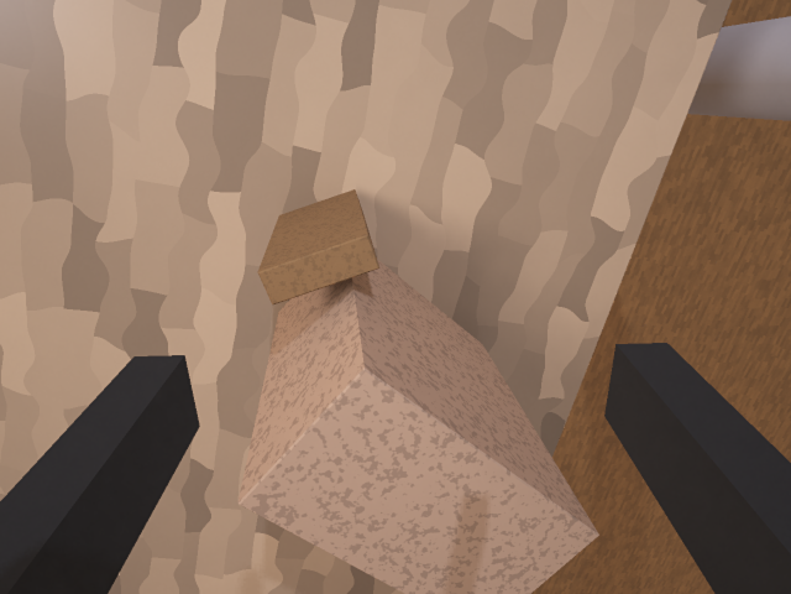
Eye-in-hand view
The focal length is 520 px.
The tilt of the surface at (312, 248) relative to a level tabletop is 89 degrees.
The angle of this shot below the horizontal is 67 degrees.
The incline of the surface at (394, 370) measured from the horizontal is 90 degrees.
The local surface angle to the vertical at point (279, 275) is 90 degrees.
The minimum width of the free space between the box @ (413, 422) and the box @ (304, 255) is 1.1 cm.
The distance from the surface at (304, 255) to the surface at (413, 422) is 10.7 cm.
